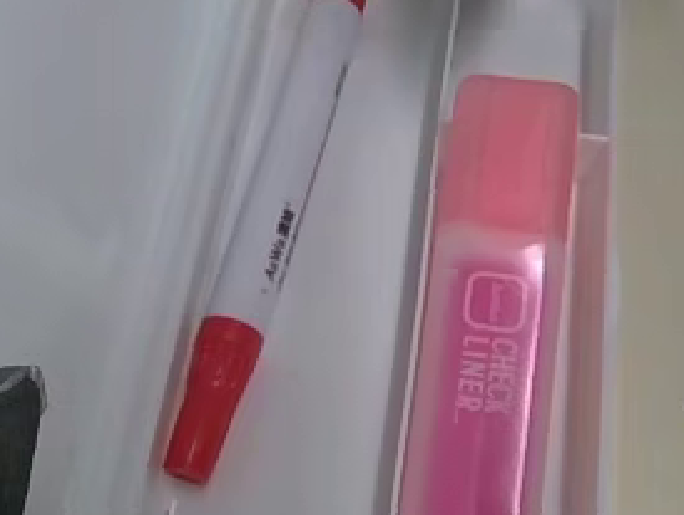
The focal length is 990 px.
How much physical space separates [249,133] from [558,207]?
0.239 ft

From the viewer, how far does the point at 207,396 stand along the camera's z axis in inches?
7.80

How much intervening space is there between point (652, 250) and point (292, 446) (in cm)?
9.2

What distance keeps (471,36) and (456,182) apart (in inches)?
2.17

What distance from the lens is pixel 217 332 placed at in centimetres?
20.5

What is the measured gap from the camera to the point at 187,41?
9.16 inches

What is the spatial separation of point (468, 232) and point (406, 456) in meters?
0.048

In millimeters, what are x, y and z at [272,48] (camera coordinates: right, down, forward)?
(-17, -51, 243)

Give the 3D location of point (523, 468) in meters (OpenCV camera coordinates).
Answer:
(0.035, 0.041, 0.189)

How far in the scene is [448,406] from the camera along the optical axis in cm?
19.5

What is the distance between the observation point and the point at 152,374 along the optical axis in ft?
0.664

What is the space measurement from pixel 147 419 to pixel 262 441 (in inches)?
0.94

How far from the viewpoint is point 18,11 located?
0.192 metres

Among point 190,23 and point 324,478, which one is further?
point 190,23

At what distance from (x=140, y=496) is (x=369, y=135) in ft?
0.322

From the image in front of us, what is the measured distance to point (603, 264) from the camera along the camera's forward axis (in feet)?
0.713

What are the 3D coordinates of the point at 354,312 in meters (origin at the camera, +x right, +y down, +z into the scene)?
(0.002, 0.012, 0.211)

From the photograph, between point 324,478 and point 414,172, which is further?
point 414,172

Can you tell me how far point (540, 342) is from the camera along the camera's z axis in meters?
0.202

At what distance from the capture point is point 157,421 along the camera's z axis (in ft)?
0.647
